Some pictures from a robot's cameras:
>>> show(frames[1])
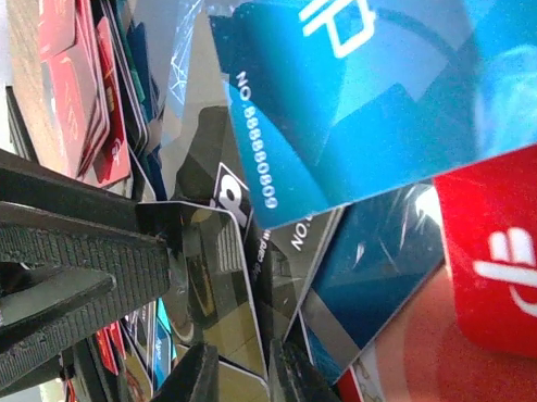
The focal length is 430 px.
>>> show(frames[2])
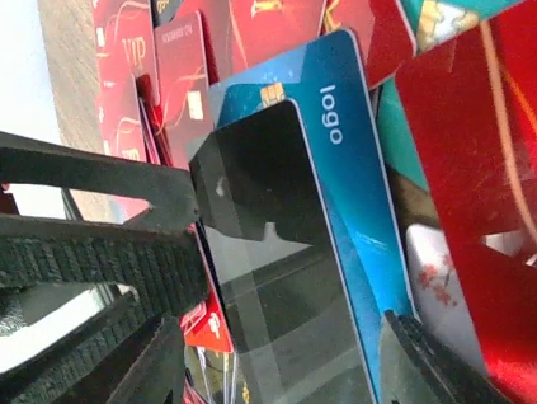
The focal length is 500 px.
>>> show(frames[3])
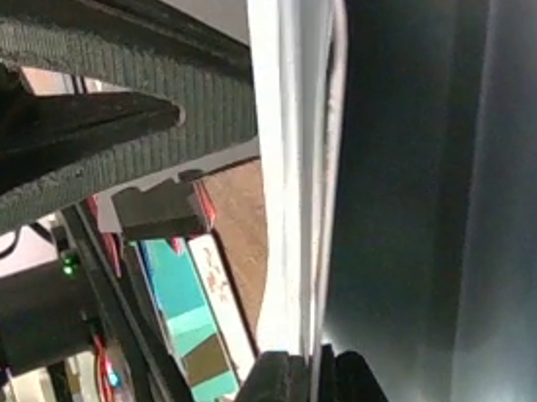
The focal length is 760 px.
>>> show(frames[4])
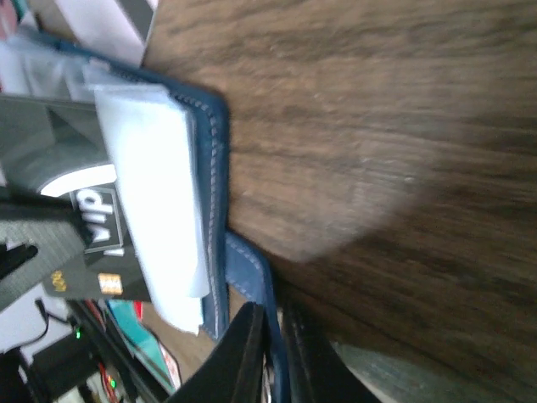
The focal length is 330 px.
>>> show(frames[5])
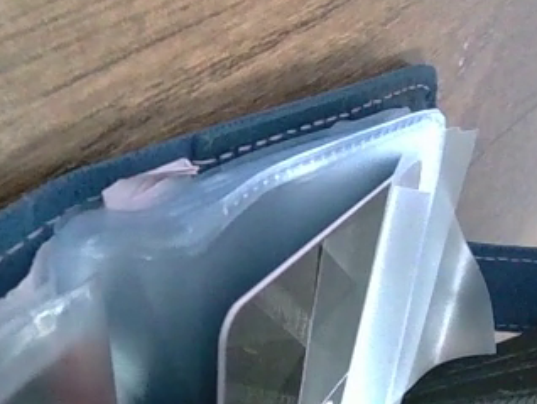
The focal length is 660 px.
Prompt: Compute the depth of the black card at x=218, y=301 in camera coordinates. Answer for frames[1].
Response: roughly 0.113 m

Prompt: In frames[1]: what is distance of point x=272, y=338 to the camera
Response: roughly 0.096 m

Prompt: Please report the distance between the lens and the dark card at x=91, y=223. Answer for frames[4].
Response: roughly 0.118 m

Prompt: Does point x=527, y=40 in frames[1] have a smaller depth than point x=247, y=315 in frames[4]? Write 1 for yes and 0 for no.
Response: 1

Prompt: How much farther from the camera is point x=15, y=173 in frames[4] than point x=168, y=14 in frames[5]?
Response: 0.035 m

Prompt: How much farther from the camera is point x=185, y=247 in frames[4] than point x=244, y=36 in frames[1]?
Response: 0.025 m

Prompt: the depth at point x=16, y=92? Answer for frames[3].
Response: roughly 0.174 m

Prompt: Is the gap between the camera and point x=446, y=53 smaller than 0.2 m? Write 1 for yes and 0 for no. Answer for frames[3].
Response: 1

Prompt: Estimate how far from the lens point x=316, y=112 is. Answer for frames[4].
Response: roughly 0.066 m

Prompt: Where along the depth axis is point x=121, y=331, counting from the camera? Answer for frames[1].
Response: roughly 0.206 m

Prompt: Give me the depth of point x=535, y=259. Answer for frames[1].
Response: roughly 0.052 m

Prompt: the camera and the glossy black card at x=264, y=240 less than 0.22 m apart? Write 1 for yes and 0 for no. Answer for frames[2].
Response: 1

